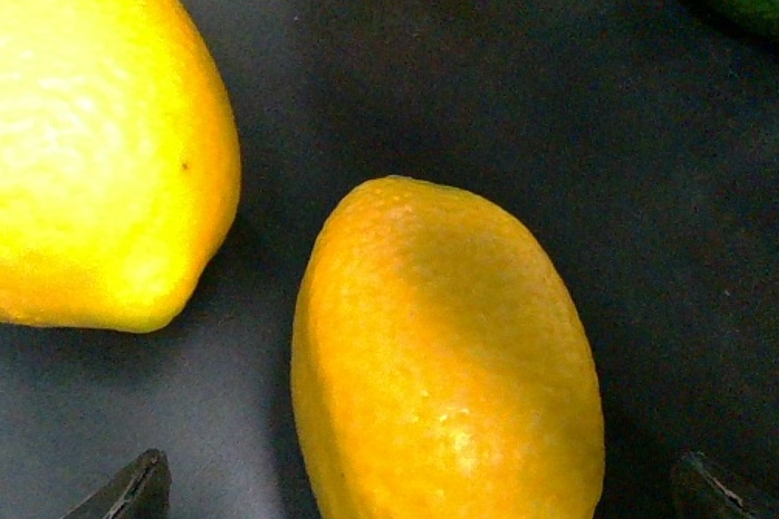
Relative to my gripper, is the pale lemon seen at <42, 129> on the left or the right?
Left.
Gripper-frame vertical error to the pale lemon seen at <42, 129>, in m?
Up: 0.052 m.
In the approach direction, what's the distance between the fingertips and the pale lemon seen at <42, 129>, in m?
0.014 m.
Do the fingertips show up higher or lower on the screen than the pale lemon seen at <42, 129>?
Lower.
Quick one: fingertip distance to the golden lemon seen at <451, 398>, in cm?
1.8 cm.
